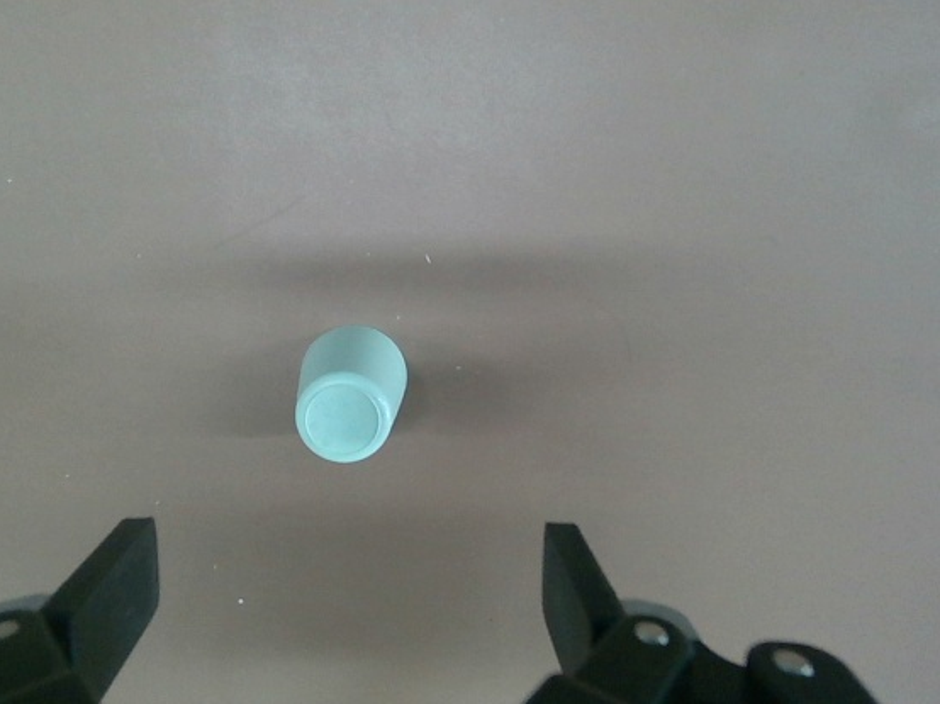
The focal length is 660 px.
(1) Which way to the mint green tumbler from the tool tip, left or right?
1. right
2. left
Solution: 2
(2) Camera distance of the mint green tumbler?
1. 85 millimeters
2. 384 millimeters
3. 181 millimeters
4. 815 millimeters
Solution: 2
